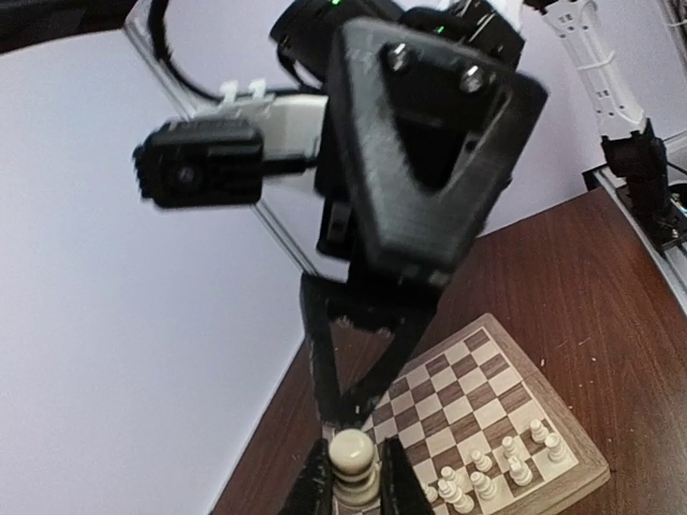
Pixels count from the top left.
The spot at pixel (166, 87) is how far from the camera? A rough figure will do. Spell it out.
seventy-seven centimetres

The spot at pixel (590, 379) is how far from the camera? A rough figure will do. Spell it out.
thirty-two centimetres

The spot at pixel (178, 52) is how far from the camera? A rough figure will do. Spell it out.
seventy-two centimetres

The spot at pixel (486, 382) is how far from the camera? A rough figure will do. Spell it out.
thirty-eight centimetres

